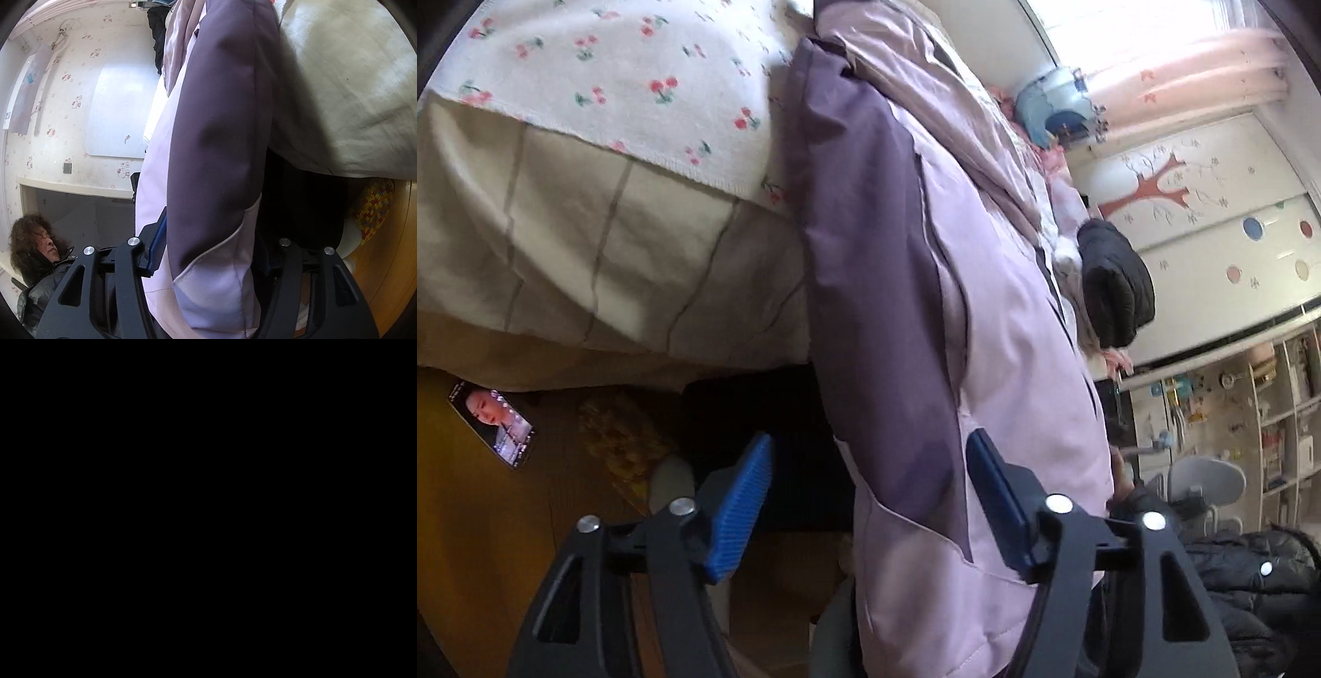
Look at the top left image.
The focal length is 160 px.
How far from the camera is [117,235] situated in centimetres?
115.3

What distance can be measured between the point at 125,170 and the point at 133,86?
0.635 m

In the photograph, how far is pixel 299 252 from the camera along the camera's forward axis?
0.207 feet

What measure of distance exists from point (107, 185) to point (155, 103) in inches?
26.52

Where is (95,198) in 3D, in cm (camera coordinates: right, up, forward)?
(-93.1, -24.4, 108.5)

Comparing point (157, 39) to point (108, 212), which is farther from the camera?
point (108, 212)

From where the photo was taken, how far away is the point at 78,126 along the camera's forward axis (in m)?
0.887

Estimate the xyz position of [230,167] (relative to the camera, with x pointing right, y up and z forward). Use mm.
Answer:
(9, 1, 65)

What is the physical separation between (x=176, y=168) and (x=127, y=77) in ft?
4.308

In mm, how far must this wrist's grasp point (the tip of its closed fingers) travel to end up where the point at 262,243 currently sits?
60

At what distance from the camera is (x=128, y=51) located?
0.964m

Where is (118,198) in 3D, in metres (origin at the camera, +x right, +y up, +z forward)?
(-0.685, -0.224, 1.095)

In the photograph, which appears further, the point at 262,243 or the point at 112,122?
the point at 112,122

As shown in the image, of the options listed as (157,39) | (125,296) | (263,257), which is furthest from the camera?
(157,39)

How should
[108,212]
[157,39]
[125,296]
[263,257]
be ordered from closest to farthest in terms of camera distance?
[125,296] < [263,257] < [157,39] < [108,212]

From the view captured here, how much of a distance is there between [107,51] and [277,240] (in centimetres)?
161.2

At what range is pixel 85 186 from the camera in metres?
0.938

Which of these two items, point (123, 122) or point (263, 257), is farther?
point (123, 122)

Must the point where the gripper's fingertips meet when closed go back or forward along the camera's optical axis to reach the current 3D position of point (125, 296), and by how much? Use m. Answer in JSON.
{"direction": "back", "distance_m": 0.090}

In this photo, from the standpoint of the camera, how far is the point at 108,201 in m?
1.123

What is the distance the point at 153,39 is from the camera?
1016mm

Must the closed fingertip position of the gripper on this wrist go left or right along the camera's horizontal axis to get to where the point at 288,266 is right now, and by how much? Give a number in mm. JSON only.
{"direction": "right", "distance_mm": 36}

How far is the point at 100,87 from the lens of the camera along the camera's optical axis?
0.925m

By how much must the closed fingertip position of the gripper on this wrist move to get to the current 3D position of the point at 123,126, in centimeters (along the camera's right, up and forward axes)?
(-59.1, 34.3, 88.0)

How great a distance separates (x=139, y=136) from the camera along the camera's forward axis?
1.049 meters

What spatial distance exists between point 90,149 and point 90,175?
18.0cm

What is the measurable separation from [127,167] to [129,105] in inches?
17.72
